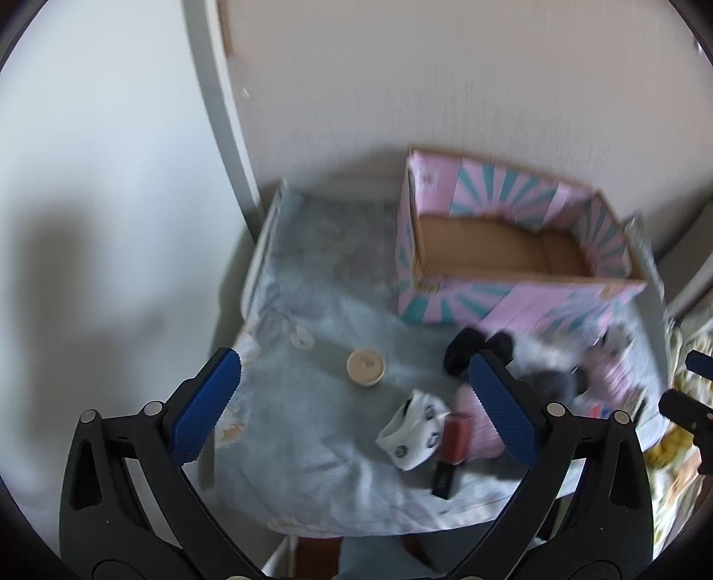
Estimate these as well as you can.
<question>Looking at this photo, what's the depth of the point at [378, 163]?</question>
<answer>12.9 in</answer>
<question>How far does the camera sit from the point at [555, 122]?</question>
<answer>8.1 in</answer>
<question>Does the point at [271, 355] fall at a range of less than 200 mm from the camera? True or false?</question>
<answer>false</answer>
